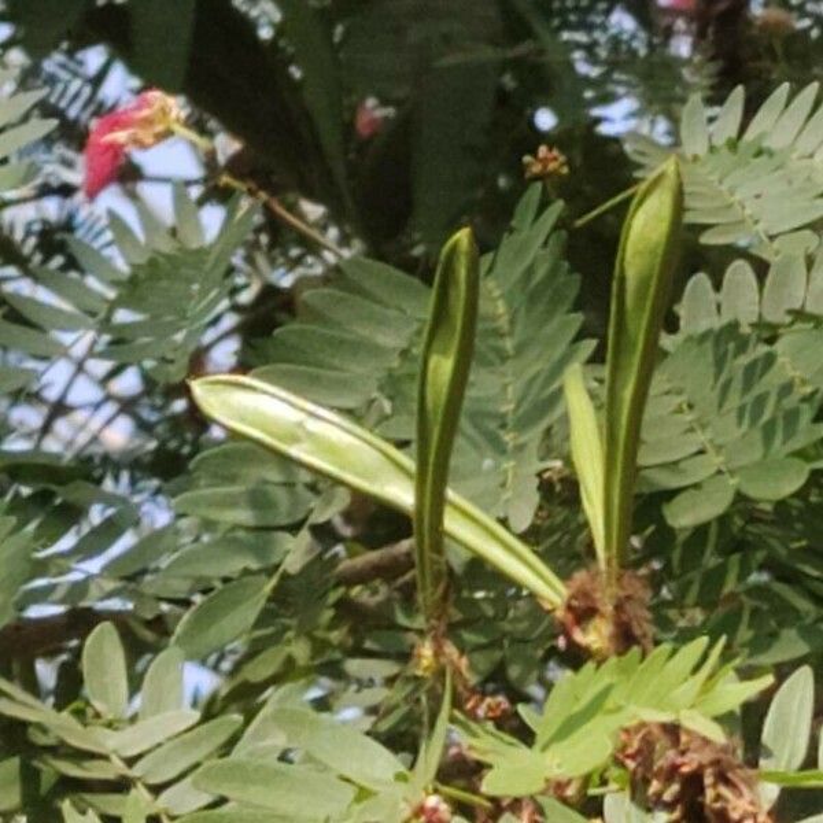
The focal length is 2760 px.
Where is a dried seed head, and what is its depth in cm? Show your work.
Position in the image: (605, 615)
Edges: (557, 615), (650, 615)
Size in pixels = 650 - 557 = 93 px
True size ≈ 1.8 cm
Depth = focal length × true size / size in pixels = 2760 × 1.8 / 93 = 53.4 cm
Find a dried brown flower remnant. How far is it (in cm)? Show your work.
Position in the image: (690, 775)
Edges: (620, 742), (772, 820)
Size in pixels = √((772 - 620)² + (820 - 742)²) = 171 px
True size ≈ 3.1 cm
Depth = focal length × true size / size in pixels = 2760 × 3.1 / 171 = 50.0 cm
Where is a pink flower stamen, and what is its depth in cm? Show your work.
Position in the image: (126, 136)
Edges: (82, 185), (169, 96)
Size in pixels = √((169 - 82)² + (185 - 96)²) = 124 px
True size ≈ 3.4 cm
Depth = focal length × true size / size in pixels = 2760 × 3.4 / 124 = 75.7 cm
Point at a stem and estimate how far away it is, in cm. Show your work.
Position in the image: (257, 192)
Edges: (172, 124), (340, 257)
Size in pixels = √((340 - 172)² + (257 - 124)²) = 214 px
True size ≈ 5.8 cm
Depth = focal length × true size / size in pixels = 2760 × 5.8 / 214 = 74.8 cm
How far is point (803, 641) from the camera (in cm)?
59.6
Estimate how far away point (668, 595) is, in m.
0.621
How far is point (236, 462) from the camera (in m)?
0.635
